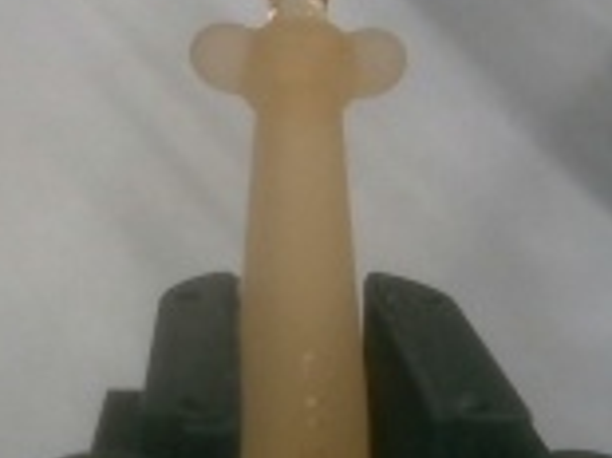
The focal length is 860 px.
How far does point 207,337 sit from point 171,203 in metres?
0.084

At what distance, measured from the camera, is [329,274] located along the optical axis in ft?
0.287

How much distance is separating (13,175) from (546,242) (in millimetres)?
104

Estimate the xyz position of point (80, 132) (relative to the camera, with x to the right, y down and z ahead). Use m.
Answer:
(-0.045, -0.019, 0.170)

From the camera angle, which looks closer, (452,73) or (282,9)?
(282,9)

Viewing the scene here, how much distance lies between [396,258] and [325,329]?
81 millimetres

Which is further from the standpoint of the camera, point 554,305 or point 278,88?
point 554,305

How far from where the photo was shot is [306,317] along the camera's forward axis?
0.279 feet

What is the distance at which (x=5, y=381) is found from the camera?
0.155 meters

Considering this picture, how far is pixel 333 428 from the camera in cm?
8.3

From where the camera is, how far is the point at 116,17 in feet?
0.584

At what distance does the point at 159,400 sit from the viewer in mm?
75

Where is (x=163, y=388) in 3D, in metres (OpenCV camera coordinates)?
(-0.013, 0.015, 0.077)

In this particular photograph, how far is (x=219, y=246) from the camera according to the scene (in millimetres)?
164

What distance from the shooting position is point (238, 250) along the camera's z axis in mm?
164

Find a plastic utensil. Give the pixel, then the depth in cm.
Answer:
[298, 404], 8.2 cm
